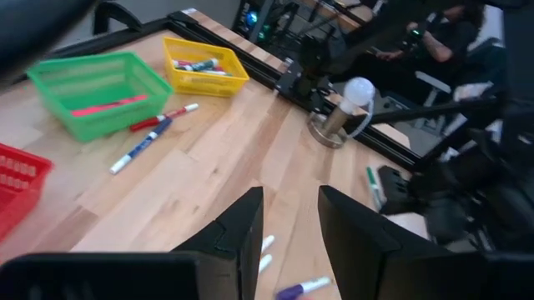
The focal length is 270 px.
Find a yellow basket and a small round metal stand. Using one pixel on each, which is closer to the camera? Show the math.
Yellow basket: pixel (189, 82), depth ≈ 49.8 cm
Small round metal stand: pixel (332, 140), depth ≈ 60.0 cm
Comparison: 49.8 < 60.0
Answer: yellow basket
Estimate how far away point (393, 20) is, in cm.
48.4
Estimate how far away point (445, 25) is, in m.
1.870
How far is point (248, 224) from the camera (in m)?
0.072
